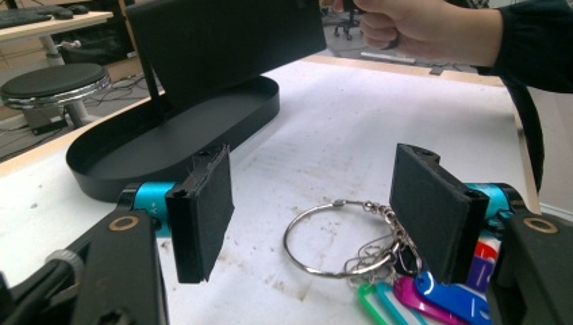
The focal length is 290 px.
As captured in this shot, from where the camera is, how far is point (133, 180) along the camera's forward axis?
0.27 metres

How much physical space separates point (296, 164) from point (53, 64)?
1857 millimetres

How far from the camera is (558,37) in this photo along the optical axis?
1.034 ft

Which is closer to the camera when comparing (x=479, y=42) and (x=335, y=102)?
(x=479, y=42)

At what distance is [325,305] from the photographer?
189 mm

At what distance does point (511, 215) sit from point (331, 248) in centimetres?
16.7

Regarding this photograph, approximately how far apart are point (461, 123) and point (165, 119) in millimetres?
407

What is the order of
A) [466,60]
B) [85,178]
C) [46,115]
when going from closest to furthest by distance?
[85,178]
[466,60]
[46,115]

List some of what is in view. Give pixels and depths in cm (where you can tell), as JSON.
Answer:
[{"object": "ring", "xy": [334, 237]}, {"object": "tray", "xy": [168, 133], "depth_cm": 39.3}]

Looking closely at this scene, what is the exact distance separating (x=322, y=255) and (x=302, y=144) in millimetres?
162

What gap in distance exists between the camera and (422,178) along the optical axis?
3.58 inches

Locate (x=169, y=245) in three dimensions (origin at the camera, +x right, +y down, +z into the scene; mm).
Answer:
(-93, 68, 235)

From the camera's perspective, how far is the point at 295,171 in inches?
12.25

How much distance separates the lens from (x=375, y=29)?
0.34 meters

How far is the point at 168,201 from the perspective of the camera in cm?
7.4

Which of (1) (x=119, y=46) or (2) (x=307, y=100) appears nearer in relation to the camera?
(2) (x=307, y=100)

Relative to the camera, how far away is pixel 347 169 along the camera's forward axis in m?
0.31

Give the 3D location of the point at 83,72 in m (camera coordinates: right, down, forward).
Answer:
(-0.727, -0.318, 1.043)
